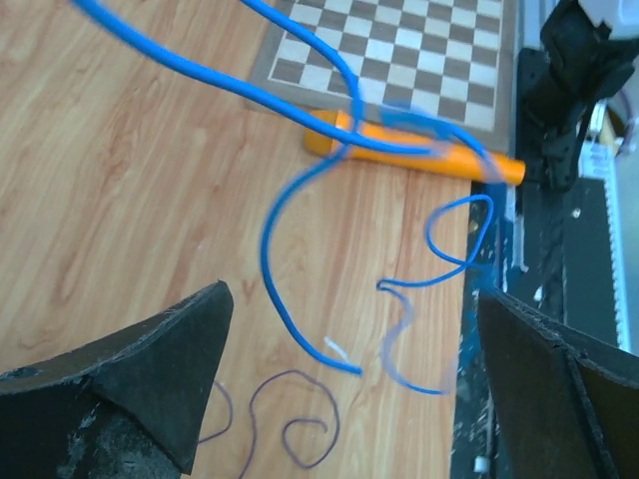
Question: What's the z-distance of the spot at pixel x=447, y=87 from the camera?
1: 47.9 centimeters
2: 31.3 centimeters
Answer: 1

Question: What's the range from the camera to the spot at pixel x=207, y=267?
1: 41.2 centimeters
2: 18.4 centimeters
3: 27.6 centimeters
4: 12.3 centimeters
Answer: 1

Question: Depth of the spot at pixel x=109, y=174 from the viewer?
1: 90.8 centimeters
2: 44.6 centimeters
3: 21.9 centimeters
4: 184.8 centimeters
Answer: 2

